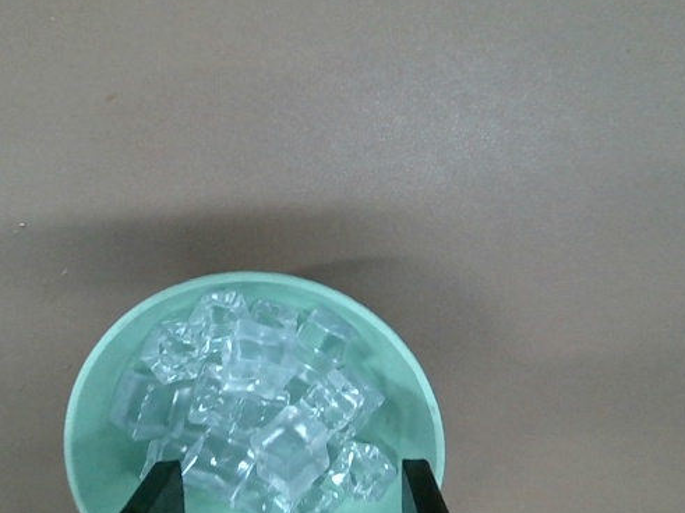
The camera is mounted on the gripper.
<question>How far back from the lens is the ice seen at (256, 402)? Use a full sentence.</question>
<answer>Along the camera's viewing axis, the ice seen at (256, 402) is 22cm out.</answer>
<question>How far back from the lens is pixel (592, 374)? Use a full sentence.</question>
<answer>Along the camera's viewing axis, pixel (592, 374) is 24cm out.</answer>
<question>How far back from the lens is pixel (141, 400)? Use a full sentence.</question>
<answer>Along the camera's viewing axis, pixel (141, 400) is 21cm out.</answer>
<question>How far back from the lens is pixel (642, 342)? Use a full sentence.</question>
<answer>Along the camera's viewing axis, pixel (642, 342) is 24cm out.</answer>
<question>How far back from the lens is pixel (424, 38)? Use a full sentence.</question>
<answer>Along the camera's viewing axis, pixel (424, 38) is 22cm out.</answer>
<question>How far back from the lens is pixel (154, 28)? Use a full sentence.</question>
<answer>Along the camera's viewing axis, pixel (154, 28) is 22cm out.</answer>
